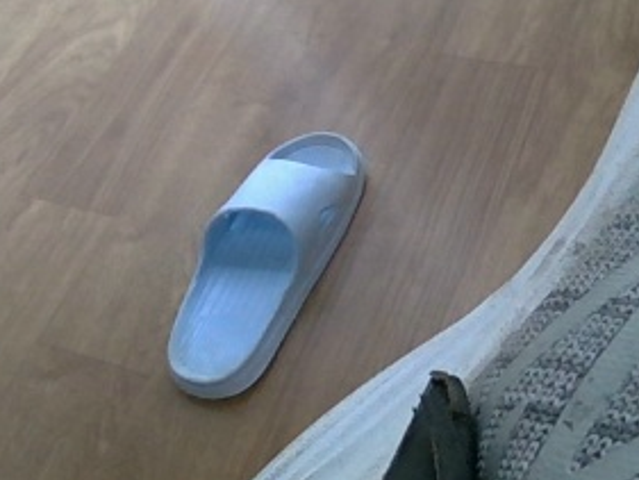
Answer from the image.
The pale blue slide near <274, 235> has a width of 3.6 inches.
